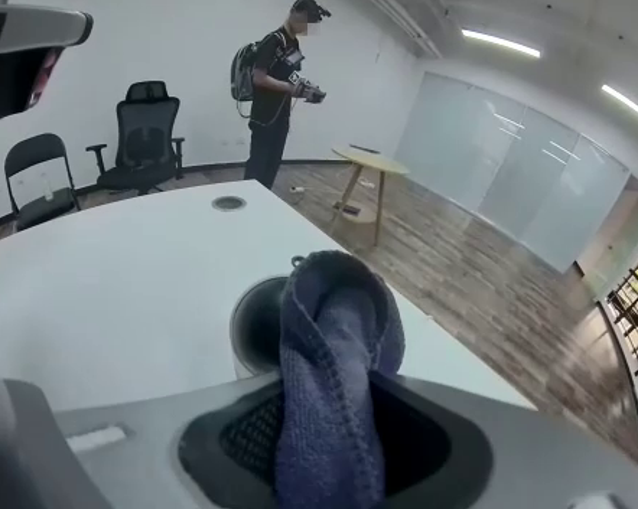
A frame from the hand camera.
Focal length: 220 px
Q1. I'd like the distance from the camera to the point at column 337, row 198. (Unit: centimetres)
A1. About 247.3 centimetres.

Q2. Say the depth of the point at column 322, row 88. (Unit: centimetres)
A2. About 262.4 centimetres.

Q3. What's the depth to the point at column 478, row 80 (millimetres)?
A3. About 2693 millimetres.

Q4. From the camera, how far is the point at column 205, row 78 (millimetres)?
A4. About 1747 millimetres.

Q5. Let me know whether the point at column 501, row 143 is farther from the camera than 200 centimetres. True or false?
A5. True.

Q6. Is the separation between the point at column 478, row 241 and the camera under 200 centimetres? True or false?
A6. False.

